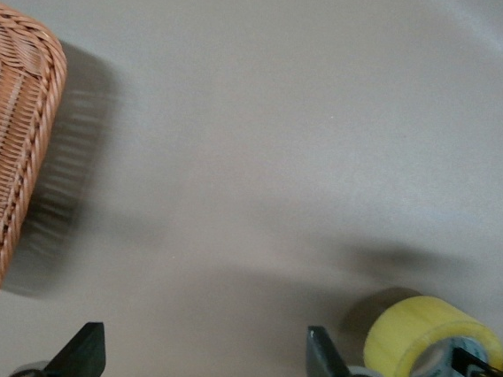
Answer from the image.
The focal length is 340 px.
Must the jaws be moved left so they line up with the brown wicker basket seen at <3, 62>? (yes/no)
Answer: Yes.
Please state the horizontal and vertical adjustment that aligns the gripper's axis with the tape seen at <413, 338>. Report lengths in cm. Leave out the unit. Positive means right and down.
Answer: [17, 5]
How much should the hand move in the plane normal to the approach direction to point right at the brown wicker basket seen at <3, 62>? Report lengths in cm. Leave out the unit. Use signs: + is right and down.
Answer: [-19, -19]
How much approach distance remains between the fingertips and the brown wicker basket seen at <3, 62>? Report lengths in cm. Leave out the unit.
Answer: 16
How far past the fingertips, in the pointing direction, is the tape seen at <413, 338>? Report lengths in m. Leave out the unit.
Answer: 0.12
